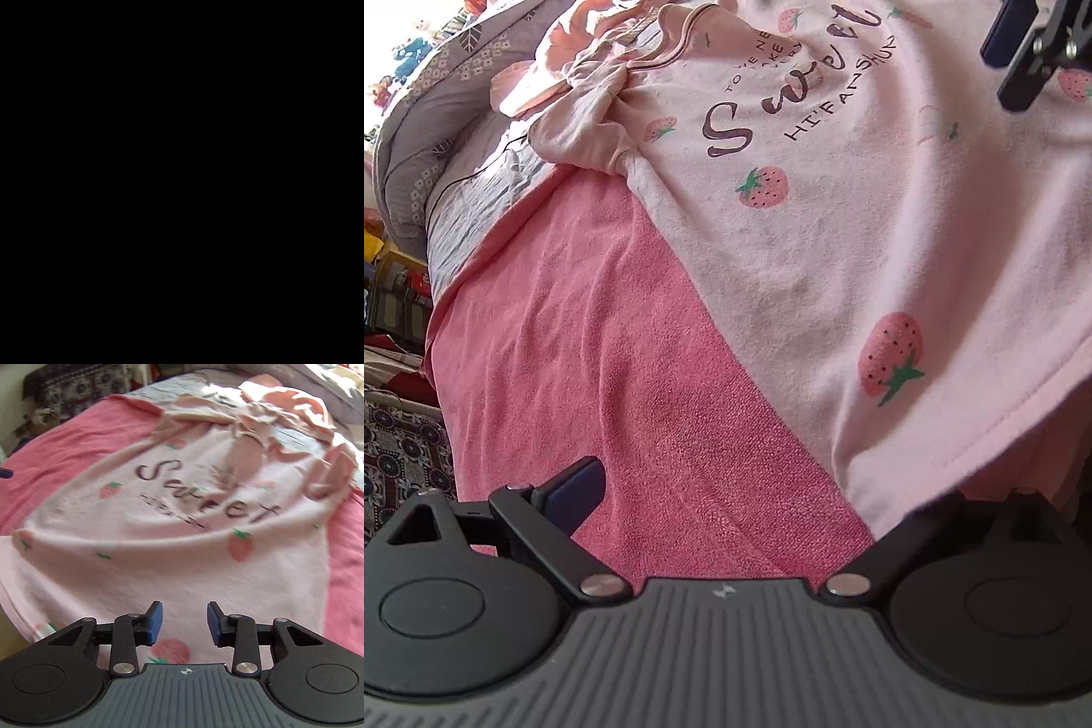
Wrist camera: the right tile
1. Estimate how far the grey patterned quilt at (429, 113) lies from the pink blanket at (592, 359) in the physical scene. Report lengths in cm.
approximately 90.1 cm
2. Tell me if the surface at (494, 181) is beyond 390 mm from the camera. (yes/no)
yes
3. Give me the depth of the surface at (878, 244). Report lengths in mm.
approximately 173 mm
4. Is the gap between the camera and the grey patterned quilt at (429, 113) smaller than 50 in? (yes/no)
yes
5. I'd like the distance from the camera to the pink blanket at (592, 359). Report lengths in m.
approximately 0.238 m
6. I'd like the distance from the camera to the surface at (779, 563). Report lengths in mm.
approximately 155 mm
